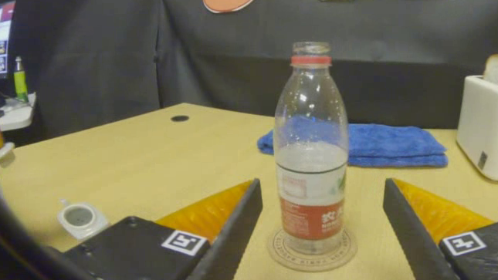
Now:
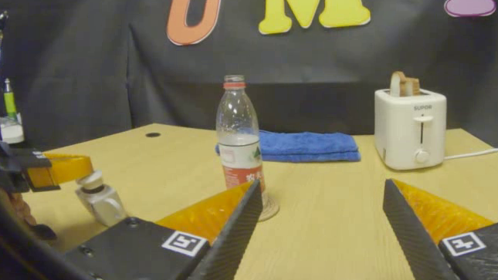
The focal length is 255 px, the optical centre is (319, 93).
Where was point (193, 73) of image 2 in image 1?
[234, 45]
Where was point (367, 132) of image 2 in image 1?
[446, 126]
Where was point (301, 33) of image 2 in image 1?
[371, 0]
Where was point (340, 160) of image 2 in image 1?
[424, 165]
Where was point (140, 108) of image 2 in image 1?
[169, 85]
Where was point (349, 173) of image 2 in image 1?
[444, 187]
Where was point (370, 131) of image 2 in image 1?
[452, 126]
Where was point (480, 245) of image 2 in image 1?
on the gripper
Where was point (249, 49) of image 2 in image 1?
[304, 17]
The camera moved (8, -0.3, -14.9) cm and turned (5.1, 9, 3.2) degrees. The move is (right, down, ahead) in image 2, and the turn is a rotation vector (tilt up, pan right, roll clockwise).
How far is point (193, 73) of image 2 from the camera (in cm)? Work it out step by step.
Same point in image 1: (234, 45)
Lens distortion: too large to triangulate
Depth by eye: about 89.3 cm
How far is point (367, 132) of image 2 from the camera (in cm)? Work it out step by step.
Same point in image 1: (446, 126)
Lens distortion: too large to triangulate
Depth by eye: about 74.2 cm
